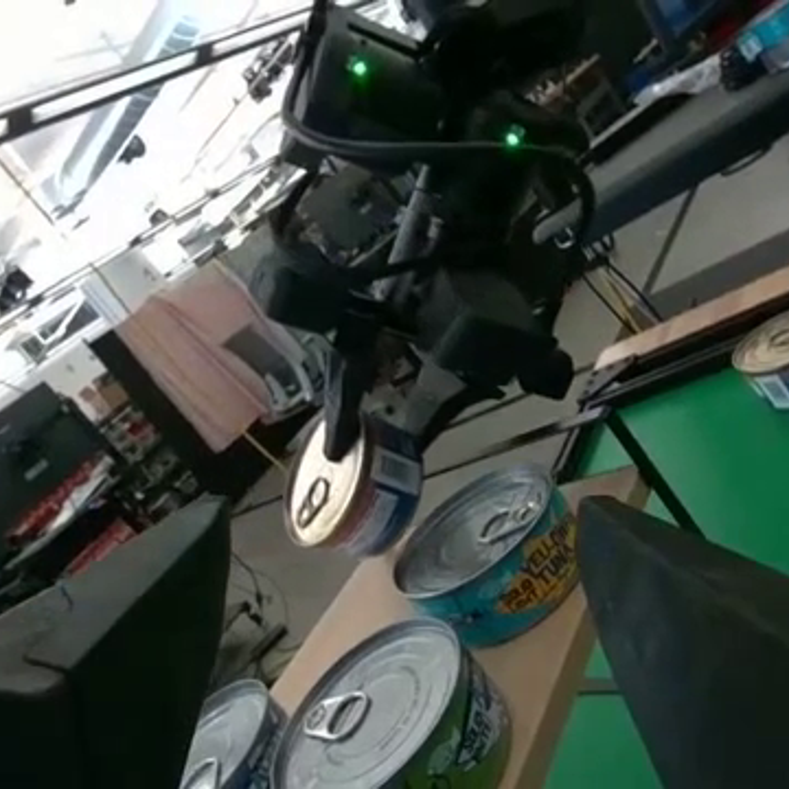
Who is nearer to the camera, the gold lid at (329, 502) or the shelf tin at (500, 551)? the shelf tin
